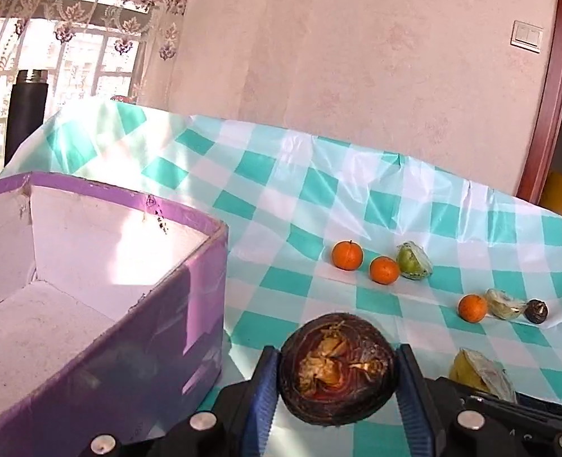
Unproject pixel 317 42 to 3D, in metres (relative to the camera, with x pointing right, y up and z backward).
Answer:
(0.097, 0.638, -1.061)

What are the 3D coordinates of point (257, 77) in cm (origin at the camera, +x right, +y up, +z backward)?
(-8.5, 45.8, -98.5)

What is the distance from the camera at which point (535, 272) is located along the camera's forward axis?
1.519 ft

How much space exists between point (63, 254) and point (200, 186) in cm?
23.8

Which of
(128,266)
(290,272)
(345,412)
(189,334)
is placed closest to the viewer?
(345,412)

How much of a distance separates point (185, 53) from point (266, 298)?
1034 mm

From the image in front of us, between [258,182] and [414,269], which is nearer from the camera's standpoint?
[414,269]

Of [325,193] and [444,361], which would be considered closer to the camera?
[444,361]

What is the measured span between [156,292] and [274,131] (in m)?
0.495

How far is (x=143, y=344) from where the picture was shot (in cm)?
12.8

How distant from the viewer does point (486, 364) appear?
191 millimetres

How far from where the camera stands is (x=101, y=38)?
0.951 m

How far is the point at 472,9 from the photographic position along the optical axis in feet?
2.502

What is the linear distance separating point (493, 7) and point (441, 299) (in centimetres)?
90.5

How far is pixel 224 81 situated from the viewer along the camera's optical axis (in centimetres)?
99.8

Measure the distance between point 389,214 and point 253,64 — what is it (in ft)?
2.199

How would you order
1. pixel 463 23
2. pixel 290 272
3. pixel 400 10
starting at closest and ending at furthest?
1. pixel 290 272
2. pixel 463 23
3. pixel 400 10

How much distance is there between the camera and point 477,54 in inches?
30.98

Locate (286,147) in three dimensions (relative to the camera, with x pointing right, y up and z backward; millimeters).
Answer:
(7, 137, -581)

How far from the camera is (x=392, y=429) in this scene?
0.693ft

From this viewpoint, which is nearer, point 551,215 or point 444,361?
point 444,361

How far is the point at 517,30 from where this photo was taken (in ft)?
2.308

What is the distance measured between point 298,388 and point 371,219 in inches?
19.19
